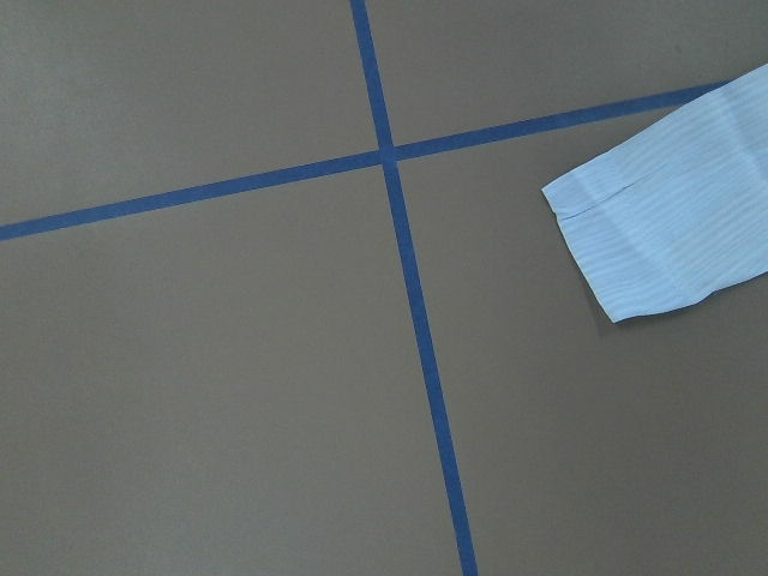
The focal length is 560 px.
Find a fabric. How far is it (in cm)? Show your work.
Location: (663, 219)
Edge pixels: (653, 125), (731, 285)
Size in pixels = √((731 − 653)² + (285 − 125)²) = 178 px
Actual size ≈ 11.7 cm
Depth = focal length × actual size / size in pixels = 560 × 11.7 / 178 = 36.8 cm
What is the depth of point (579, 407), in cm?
37.0
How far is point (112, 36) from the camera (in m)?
0.385
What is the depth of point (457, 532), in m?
0.371
